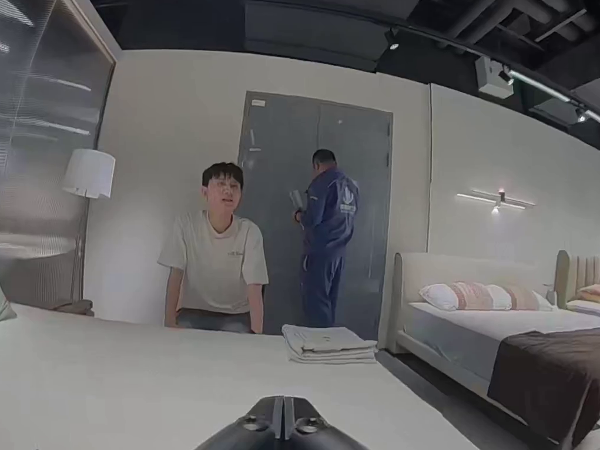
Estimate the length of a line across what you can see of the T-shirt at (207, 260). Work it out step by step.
Physical size ≈ 49.6 cm
Endpoints: (159, 255), (266, 268)
Apparent size = sqrt((266 - 159)^2 + (268 - 255)^2) = 108 px
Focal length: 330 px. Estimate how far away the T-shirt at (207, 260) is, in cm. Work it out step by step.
Depth = focal length * physical size / apparent size = 330 * 49.6 / 108 = 151.6 cm
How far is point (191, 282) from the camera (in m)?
1.50
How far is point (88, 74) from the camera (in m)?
2.26
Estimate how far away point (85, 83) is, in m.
2.25
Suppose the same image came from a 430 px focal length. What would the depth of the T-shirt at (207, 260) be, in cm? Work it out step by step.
Depth = focal length * physical size / apparent size = 430 * 49.6 / 108 = 197.5 cm
